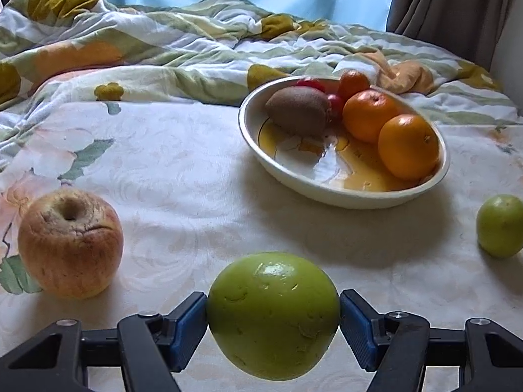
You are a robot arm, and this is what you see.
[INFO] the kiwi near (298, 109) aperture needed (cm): 6
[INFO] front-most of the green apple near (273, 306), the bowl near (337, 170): green apple
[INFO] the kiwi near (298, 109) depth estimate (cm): 34
